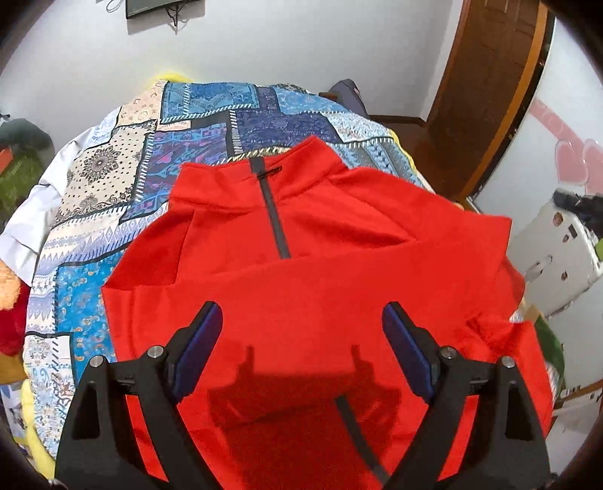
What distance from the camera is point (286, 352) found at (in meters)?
0.199

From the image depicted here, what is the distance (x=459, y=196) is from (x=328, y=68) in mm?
1173

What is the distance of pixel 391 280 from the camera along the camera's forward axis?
24.3 centimetres

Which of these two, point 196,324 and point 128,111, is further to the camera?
point 128,111

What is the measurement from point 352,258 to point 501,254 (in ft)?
0.744

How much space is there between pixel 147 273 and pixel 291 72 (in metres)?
1.443

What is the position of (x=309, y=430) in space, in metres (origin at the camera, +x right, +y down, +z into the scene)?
(0.007, 0.162, 0.152)

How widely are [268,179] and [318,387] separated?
0.788 feet

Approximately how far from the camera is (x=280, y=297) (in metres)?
0.231

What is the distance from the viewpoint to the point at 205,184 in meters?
0.262

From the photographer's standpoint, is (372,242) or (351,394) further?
(372,242)

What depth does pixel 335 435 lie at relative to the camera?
0.482 ft

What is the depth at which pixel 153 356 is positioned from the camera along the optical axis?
65mm

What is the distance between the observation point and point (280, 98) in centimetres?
52.8

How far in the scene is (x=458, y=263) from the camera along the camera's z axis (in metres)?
0.250

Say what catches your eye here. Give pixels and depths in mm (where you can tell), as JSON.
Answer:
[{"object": "wooden door", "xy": [485, 86]}, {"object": "patterned blue bedspread", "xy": [211, 135], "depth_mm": 454}]

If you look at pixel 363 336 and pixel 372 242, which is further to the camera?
pixel 372 242

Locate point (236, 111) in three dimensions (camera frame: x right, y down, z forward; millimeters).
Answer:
(-161, -321, 483)
